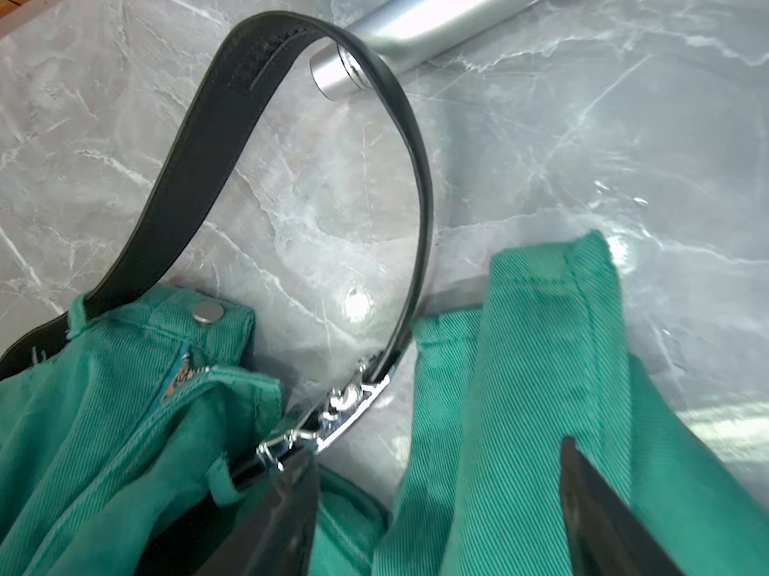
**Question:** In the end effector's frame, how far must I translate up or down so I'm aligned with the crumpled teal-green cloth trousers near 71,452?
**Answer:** It's 7.5 cm down in the gripper's frame.

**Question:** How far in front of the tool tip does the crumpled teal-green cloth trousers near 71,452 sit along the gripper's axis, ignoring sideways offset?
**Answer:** Looks like 6.1 cm.

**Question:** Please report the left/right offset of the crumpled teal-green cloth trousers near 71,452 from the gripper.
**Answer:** 17.4 cm to the left or so.

